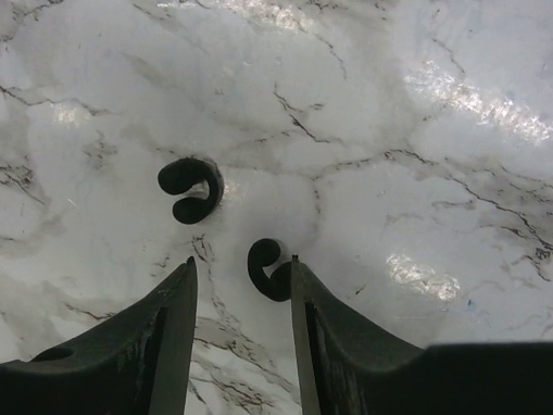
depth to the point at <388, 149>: 16.6cm
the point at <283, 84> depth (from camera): 16.6cm
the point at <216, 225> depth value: 18.4cm
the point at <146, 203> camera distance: 18.7cm
